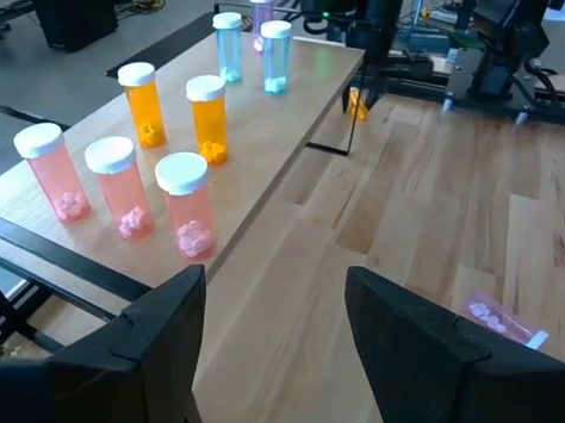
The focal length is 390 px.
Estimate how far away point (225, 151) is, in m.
0.302
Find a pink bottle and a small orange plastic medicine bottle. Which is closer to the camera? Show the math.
Pink bottle: pixel (111, 154), depth ≈ 20.7 cm
Small orange plastic medicine bottle: pixel (138, 72), depth ≈ 28.2 cm
Comparison: 20.7 < 28.2
Closer: pink bottle
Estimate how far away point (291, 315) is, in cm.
37.0
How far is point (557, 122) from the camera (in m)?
0.573
